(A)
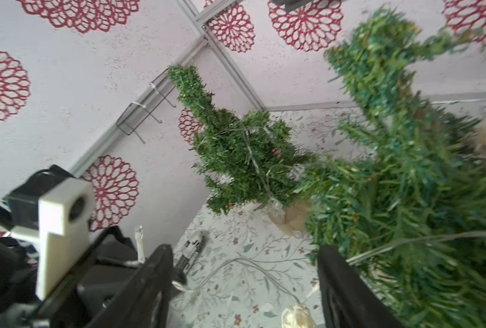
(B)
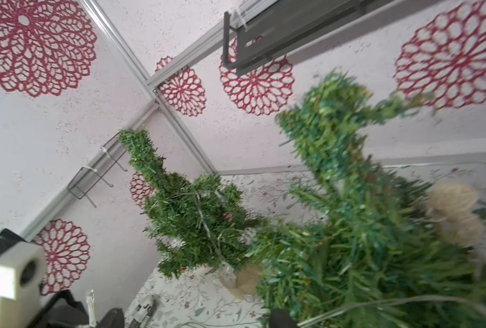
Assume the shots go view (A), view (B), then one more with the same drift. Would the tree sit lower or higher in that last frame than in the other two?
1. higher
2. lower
2
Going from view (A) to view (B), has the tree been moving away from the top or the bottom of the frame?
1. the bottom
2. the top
2
